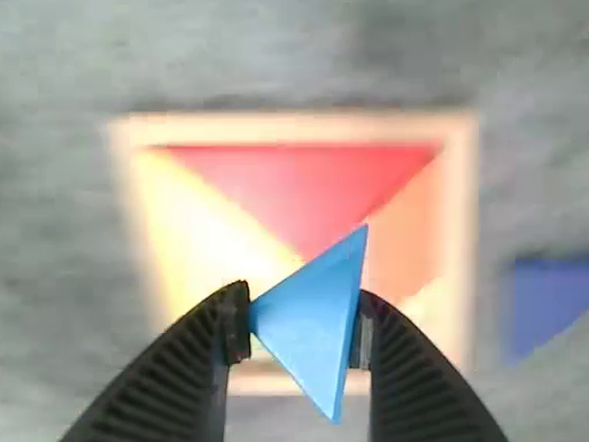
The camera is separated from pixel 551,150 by 0.18 m.
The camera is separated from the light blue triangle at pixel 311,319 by 0.12 m.
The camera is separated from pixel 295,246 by 0.19 m.
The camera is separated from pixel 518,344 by 0.21 m.
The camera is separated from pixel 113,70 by 0.18 m.
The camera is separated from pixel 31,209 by 0.21 m.
